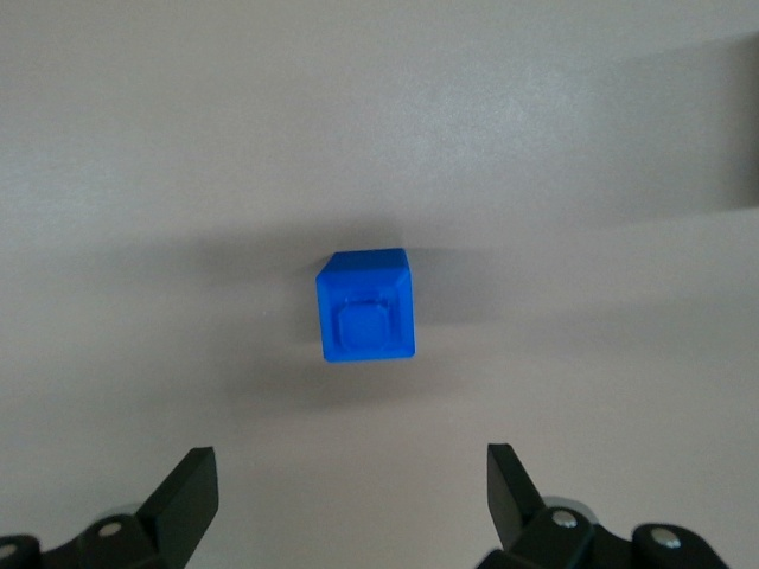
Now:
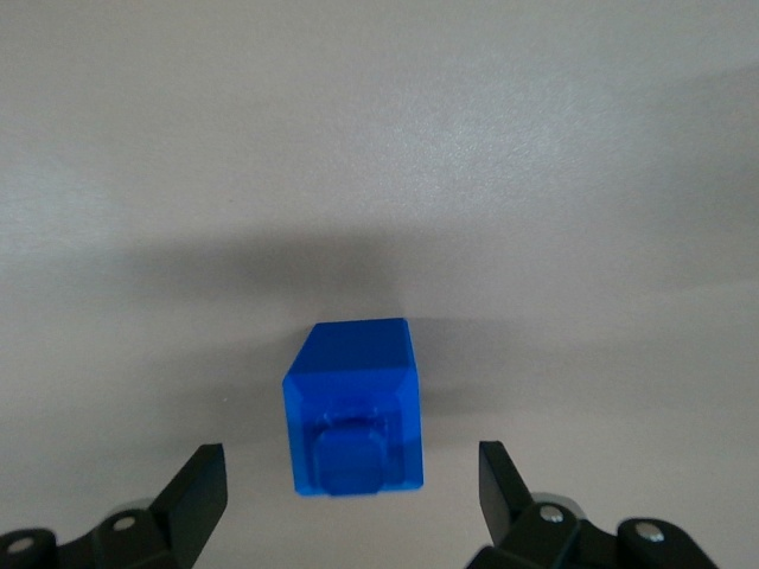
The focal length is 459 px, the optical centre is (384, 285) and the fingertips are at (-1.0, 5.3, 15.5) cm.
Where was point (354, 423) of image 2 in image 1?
[367, 302]
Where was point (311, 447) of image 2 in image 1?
[337, 318]
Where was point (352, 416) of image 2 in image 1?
[365, 300]
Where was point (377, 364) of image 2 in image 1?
[382, 268]
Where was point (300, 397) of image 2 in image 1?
[329, 287]
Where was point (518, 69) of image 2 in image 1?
[491, 52]
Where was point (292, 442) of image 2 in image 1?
[322, 320]
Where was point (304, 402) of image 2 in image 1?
[331, 290]
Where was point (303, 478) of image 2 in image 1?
[330, 344]
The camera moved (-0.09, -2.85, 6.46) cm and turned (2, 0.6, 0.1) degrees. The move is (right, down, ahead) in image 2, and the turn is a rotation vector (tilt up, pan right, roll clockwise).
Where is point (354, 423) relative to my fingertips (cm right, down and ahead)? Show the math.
In image 1: (367, 302)
Lens distortion: small
With the camera's turn undone = (367, 302) rotated by (-2, -0.6, -0.1) degrees = (362, 318)
Shift in y = 318 − 423 = -105 px
Pixels from centre = 318 − 285 = 33 px
Depth = (focal length × move down − pixels from centre × move ahead) / shift = (459 × (-2.85) − 33 × 6.46) / (-105) = (-1308.15 − 213.18) / (-105) = -1521.33 / (-105) = 14.5 cm
Right of the camera = (x − centre x) × depth / focal length = (354 − 384) × 14.5 / 459 = -0.9 cm
Down from the camera = (y − centre y) × depth / focal length = (423 − 285) × 14.5 / 459 = 4.4 cm
Offset = (right, down, depth) − fingertips = (-0.9, 4.4, 14.5) − (-1.0, 5.3, 15.5) = (0.1, -0.9, -1.0) cm
Between the fingers? maybe
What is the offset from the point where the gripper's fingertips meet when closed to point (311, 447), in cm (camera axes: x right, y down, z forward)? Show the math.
In image 1: (337, 318)
Lens distortion: small
With the camera's turn undone = (337, 318) rotated by (-2, -0.6, -0.1) degrees = (332, 334)
Shift in y = 334 − 447 = -113 px
Pixels from centre = 334 − 285 = 49 px
Depth = (focal length × move down − pixels from centre × move ahead) / shift = (459 × (-2.85) − 49 × 6.46) / (-113) = (-1308.15 − 316.54) / (-113) = -1624.69 / (-113) = 14.4 cm
Right of the camera = (x − centre x) × depth / focal length = (311 − 384) × 14.4 / 459 = -2.3 cm
Down from the camera = (y − centre y) × depth / focal length = (447 − 285) × 14.4 / 459 = 5.1 cm
Offset = (right, down, depth) − fingertips = (-2.3, 5.1, 14.4) − (-1.0, 5.3, 15.5) = (-1.3, -0.2, -1.1) cm
Between the fingers? yes
